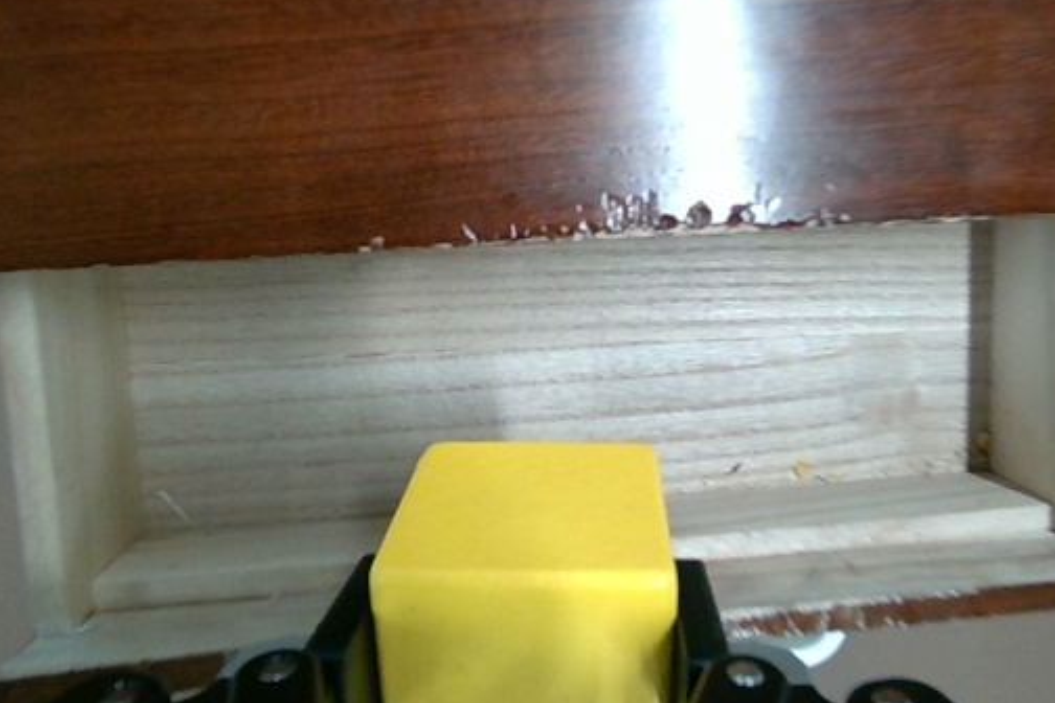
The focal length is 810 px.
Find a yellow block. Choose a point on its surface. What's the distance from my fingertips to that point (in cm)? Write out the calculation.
Where the fingertips would meet: at (538, 603), depth ~ 16.4 cm
Yellow block: at (524, 572), depth ~ 13.5 cm
Ahead = object depth - fingertip depth = 13.5 - 16.4 = -2.9 cm
Right of the fingertips ~ 0.0 cm
Down from the fingertips ~ -1.6 cm
Total distance = sqrt(ahead**2 + right**2 + down**2) = sqrt((-2.9)**2 + 0.0**2 + (-1.6)**2) = 3.3 cm
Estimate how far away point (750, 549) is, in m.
0.257
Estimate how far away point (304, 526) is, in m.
0.274
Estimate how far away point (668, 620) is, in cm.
13.4
